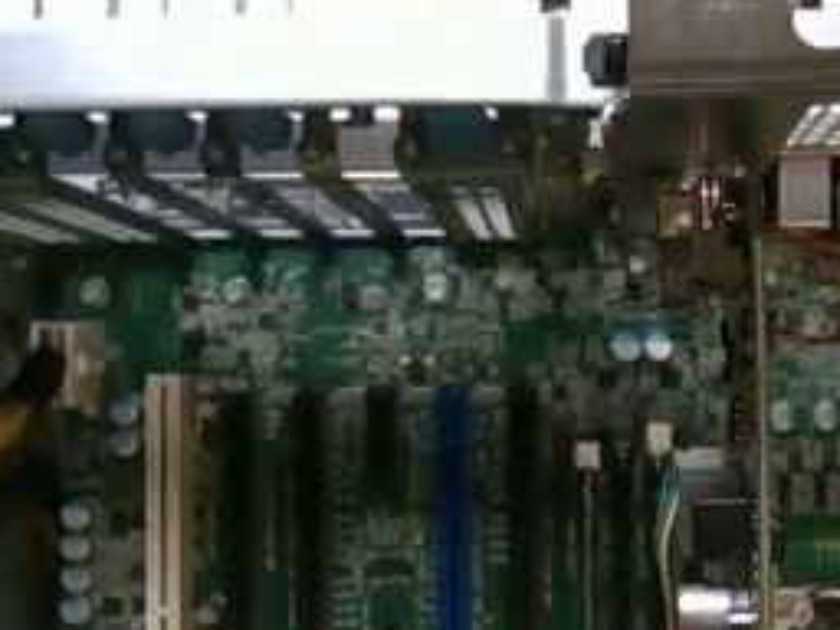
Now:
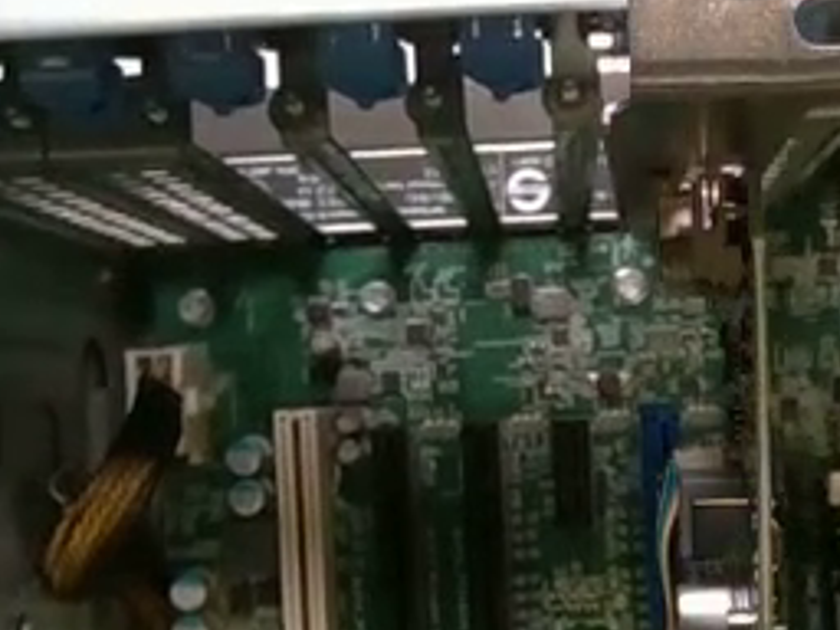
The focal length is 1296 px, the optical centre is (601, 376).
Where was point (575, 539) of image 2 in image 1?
[386, 489]
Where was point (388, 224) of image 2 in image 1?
[243, 233]
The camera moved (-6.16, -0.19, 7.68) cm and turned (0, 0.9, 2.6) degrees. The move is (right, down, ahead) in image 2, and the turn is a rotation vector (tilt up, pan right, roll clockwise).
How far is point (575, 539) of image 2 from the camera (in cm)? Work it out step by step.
In image 1: (386, 489)
Lens distortion: small
Corrected for the turn = (386, 489) rotated by (0, -0.9, -2.6) degrees = (370, 499)
Disparity in x = 370 - 575 = -205 px
Pixels from centre = 370 - 601 = -231 px
Depth = (focal length * move right - pixels from centre * move ahead) / disparity = (1296 * (-6.16) - (-231) * 7.68) / (-205) = (-7983.36 - (-1774.08)) / (-205) = -6209.28 / (-205) = 30.3 cm
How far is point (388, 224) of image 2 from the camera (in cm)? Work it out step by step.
In image 1: (243, 233)
Lens distortion: small
Corrected for the turn = (243, 233) rotated by (0, -0.9, -2.6) degrees = (215, 249)
Disparity in x = 215 - 388 = -173 px
Pixels from centre = 215 - 601 = -386 px
Depth = (focal length * move right - pixels from centre * move ahead) / disparity = (1296 * (-6.16) - (-386) * 7.68) / (-173) = (-7983.36 - (-2964.48)) / (-173) = -5018.88 / (-173) = 29.0 cm
